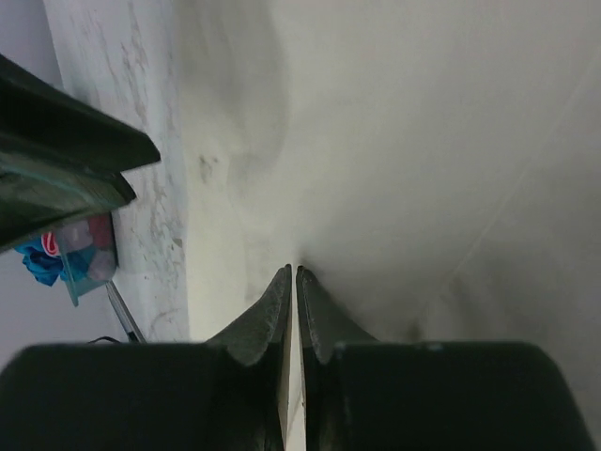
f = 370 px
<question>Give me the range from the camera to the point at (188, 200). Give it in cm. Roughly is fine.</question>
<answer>The camera is 27 centimeters from the point at (188, 200).</answer>
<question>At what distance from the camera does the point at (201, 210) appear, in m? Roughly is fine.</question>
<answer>Maybe 0.25 meters.</answer>
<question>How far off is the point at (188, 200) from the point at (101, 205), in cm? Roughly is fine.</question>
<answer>I'd say 14 centimeters.</answer>
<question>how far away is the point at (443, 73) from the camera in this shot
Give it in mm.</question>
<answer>That's 98 millimeters.</answer>
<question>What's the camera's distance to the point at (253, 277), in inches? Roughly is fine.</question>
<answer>Maybe 8 inches.</answer>
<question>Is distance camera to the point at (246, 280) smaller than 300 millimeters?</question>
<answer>Yes</answer>
